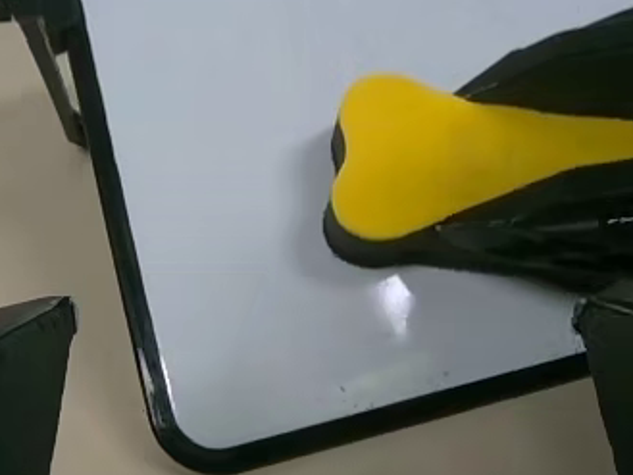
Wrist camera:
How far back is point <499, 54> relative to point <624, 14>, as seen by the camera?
3.7 centimetres farther.

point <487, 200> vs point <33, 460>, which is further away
Point <487, 200> is farther.

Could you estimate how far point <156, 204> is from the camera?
16.4 centimetres or so.

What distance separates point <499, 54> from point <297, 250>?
Estimated: 7.1 centimetres.

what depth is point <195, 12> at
Looks like 18.1 centimetres.

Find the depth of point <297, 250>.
Close to 16.5 centimetres.

